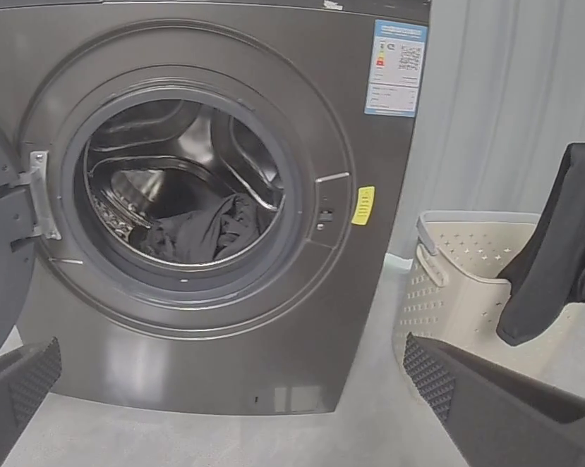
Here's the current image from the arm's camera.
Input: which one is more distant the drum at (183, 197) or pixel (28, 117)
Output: The drum at (183, 197)
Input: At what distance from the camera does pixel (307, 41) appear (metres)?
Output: 0.372m
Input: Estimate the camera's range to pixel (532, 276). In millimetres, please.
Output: 473mm
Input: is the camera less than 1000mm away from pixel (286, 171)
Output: Yes
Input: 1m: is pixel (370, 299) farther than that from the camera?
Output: No
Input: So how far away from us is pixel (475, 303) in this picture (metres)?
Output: 0.637m
